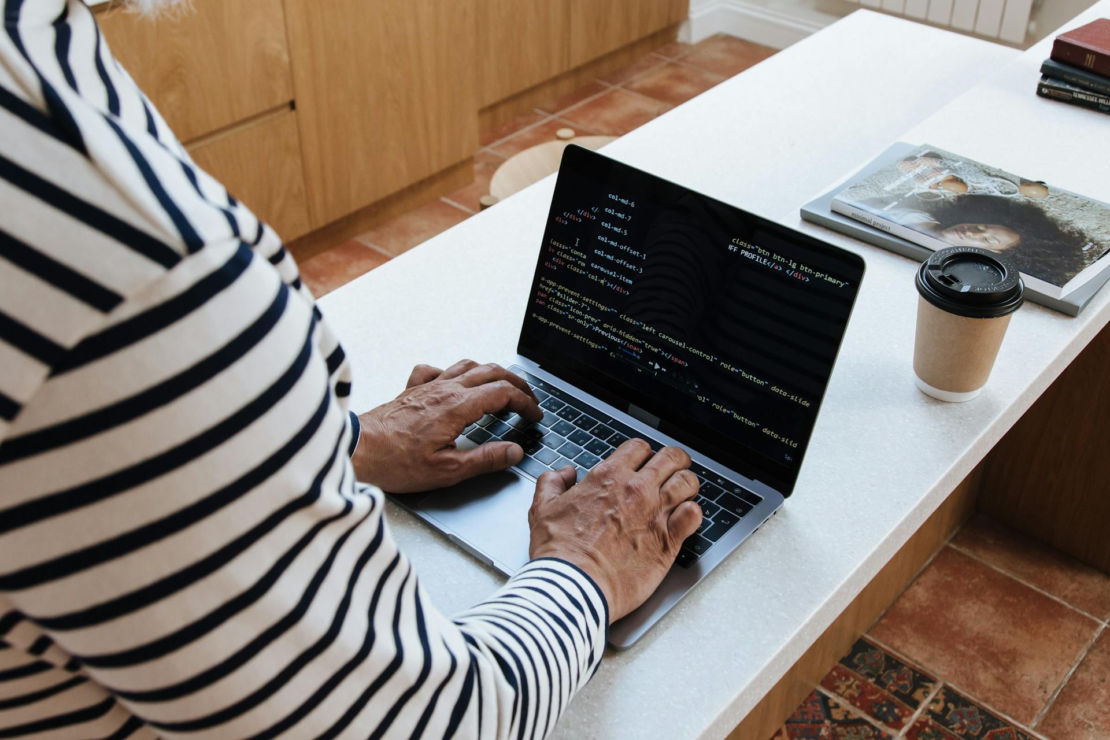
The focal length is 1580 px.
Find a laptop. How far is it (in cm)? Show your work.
Pixel: (661, 363)
Edges: (514, 572), (758, 217)
Size in the image = √((758 - 514)² + (572 - 217)²) = 431 px
True size ≈ 32.4 cm
Distance from the camera = focal length · true size / size in the image = 1580 · 32.4 / 431 = 118.8 cm
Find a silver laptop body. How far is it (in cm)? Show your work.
Pixel: (513, 492)
Edges: (513, 572), (766, 221)
Size in the image = √((766 - 513)² + (572 - 221)²) = 433 px
True size ≈ 32.0 cm
Distance from the camera = focal length · true size / size in the image = 1580 · 32.0 / 433 = 116.8 cm
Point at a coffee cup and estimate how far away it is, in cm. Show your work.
Pixel: (962, 318)
Edges: (942, 399), (980, 248)
Size in the image = √((980 - 942)² + (399 - 248)²) = 156 px
True size ≈ 12.4 cm
Distance from the camera = focal length · true size / size in the image = 1580 · 12.4 / 156 = 125.6 cm
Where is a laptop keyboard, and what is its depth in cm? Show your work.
Pixel: (594, 445)
Edges: (487, 414), (740, 518)
Size in the image = √((740 - 487)² + (518 - 414)²) = 274 px
True size ≈ 21.1 cm
Distance from the camera = focal length · true size / size in the image = 1580 · 21.1 / 274 = 121.7 cm
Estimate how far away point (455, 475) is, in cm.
117.0
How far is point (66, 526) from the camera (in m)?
0.777
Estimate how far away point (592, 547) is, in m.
1.071
